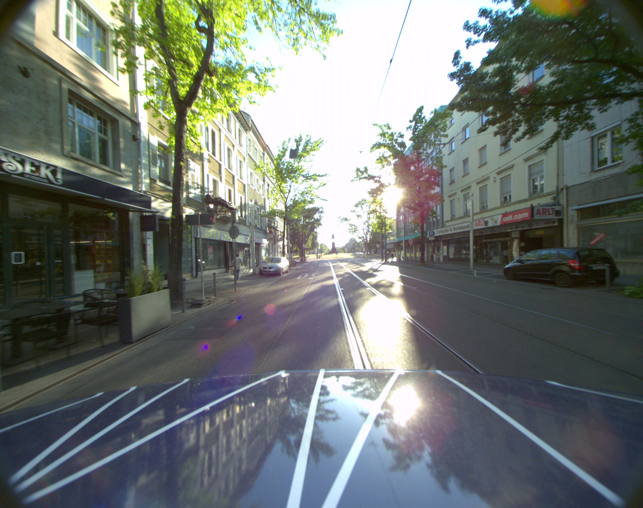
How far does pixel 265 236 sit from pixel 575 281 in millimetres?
29081

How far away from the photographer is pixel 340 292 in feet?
32.6

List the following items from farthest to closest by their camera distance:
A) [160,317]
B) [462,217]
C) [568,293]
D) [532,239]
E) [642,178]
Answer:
[462,217], [532,239], [568,293], [642,178], [160,317]

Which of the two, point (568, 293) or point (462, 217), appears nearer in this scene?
point (568, 293)

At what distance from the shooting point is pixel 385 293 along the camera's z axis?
30.7 feet

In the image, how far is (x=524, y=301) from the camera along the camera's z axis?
293 inches

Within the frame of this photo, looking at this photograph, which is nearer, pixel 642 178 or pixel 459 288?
pixel 642 178

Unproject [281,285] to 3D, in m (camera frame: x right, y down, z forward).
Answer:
(-2.38, 1.64, 12.96)

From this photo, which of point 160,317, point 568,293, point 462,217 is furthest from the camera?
point 462,217

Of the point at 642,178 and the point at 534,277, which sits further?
the point at 534,277

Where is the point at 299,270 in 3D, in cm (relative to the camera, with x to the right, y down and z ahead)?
(-240, 146, 2285)

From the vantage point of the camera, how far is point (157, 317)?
4.76 meters

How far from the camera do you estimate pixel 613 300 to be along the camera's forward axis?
291 inches

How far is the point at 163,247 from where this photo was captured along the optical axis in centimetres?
1379

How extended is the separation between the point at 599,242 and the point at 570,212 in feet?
7.48

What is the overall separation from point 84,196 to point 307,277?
11709mm

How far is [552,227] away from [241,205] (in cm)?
2514

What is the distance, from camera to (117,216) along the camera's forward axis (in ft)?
31.9

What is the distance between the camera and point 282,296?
937 cm

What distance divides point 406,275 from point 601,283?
356 inches

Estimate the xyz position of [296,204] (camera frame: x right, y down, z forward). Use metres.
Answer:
(-2.42, -4.84, 20.99)

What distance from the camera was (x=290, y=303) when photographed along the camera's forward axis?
797 centimetres

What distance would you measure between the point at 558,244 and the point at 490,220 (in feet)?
13.8
